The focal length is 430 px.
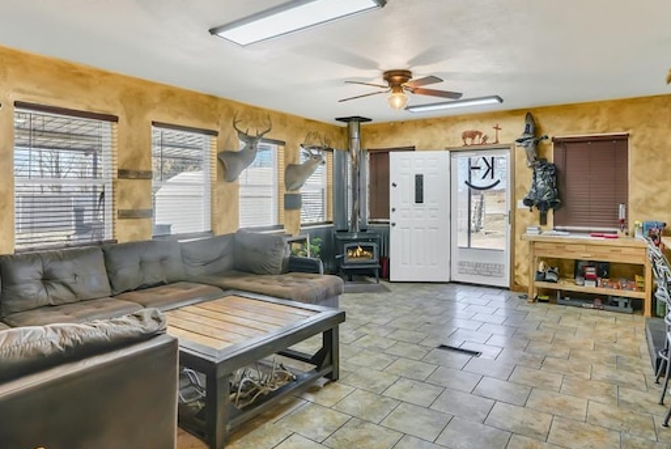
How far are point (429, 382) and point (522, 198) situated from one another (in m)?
3.73

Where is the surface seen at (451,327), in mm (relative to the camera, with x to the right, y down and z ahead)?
(1219, 1078, 4497)

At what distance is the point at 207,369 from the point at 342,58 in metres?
2.70

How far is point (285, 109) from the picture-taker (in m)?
5.94

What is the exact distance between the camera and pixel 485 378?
3265 millimetres

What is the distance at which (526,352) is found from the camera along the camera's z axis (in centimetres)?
380

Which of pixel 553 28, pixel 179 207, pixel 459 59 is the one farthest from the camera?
pixel 179 207

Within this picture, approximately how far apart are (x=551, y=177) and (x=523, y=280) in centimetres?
150

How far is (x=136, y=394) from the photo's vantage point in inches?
67.8

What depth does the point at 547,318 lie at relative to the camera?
4846 millimetres

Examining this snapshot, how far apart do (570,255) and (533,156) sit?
143 cm

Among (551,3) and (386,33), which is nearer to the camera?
(551,3)

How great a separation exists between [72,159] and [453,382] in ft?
12.6

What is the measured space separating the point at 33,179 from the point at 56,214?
1.18ft

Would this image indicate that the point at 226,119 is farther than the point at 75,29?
Yes

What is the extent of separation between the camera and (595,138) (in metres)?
5.50

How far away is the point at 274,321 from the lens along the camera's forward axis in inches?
119

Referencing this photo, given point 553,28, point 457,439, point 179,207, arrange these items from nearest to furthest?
point 457,439 < point 553,28 < point 179,207

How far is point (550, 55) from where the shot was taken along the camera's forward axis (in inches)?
142

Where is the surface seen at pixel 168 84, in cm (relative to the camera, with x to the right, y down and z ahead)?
(-183, -153, 460)

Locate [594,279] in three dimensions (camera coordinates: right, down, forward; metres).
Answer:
(3.21, 0.68, 5.30)

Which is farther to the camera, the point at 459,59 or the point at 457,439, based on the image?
the point at 459,59

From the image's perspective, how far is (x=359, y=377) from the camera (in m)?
3.29
